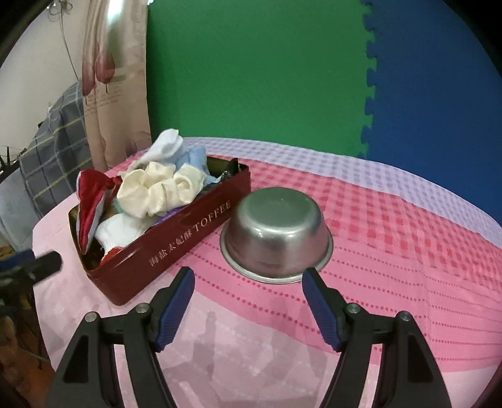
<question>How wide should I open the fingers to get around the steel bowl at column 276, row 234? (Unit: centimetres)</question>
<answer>About 10.6 centimetres</answer>
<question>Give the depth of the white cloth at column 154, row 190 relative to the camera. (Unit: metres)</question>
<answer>About 0.173 metres</answer>
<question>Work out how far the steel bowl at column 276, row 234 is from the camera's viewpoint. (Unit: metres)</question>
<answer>About 0.168 metres</answer>
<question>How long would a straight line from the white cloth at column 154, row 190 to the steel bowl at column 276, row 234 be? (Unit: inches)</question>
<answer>About 4.9 inches</answer>
